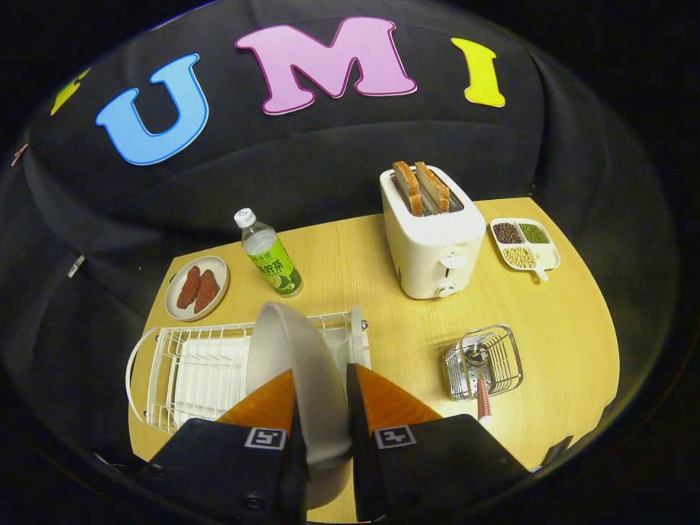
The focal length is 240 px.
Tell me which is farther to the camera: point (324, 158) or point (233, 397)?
point (324, 158)

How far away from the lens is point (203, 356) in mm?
355

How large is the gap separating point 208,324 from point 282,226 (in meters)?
0.366

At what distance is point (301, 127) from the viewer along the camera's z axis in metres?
0.440

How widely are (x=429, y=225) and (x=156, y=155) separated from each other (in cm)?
62.7

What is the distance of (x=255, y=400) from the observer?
0.283 feet

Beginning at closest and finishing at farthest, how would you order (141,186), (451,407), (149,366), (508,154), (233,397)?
(451,407) → (233,397) → (149,366) → (141,186) → (508,154)

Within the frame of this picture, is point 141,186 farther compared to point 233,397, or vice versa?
point 141,186

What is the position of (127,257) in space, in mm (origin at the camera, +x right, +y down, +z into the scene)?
(-798, -36, 580)

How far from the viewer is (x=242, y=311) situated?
432 millimetres

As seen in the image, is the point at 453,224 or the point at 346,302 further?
the point at 346,302

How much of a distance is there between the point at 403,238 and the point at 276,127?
39.5 cm

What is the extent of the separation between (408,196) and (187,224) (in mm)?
610

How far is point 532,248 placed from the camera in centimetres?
40.4

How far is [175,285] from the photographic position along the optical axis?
49.2 centimetres

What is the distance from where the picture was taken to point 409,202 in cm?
33.1

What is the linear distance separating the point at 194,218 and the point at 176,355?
0.429 meters

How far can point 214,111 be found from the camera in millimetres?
351

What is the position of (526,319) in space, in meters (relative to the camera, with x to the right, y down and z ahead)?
(0.316, 0.109, 0.327)

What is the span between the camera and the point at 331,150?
1.637 feet

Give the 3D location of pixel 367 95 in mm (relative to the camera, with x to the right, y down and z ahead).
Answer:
(47, -421, 399)

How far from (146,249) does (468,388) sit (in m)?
0.951

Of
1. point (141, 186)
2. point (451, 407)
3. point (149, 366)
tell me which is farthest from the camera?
point (141, 186)
